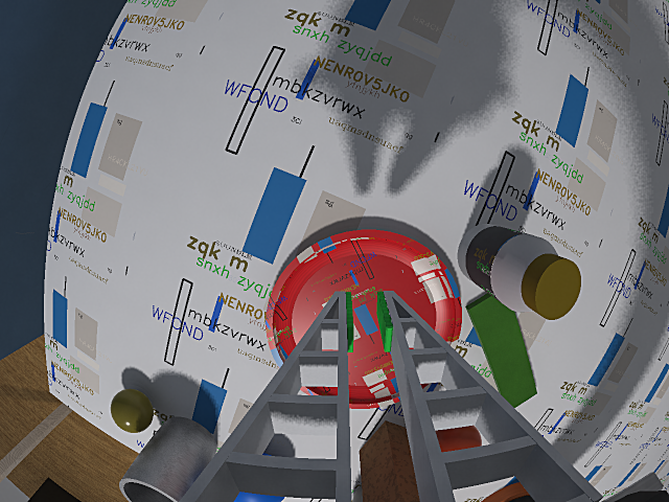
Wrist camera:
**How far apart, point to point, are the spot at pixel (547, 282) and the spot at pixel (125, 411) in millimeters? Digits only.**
304

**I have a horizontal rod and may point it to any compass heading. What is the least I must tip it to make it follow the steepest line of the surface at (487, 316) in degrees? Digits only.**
0

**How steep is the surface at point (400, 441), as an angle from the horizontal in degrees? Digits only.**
90

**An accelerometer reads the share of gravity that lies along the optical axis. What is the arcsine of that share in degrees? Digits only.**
79

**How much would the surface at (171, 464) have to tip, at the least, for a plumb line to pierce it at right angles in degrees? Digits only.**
89

